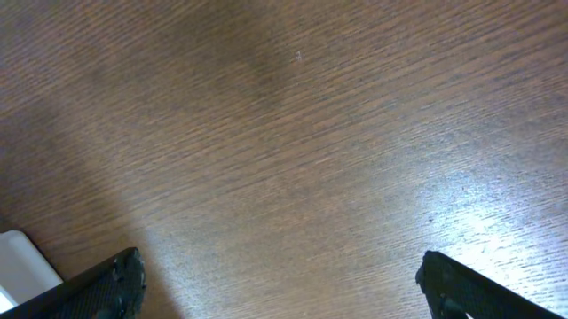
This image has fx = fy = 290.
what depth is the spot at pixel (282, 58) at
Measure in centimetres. 15.8 cm
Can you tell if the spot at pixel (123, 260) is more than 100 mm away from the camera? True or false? false
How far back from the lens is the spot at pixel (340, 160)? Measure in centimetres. 17.2 cm
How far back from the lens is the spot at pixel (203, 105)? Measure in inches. 6.7 in
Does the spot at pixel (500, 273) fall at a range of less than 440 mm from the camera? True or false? true
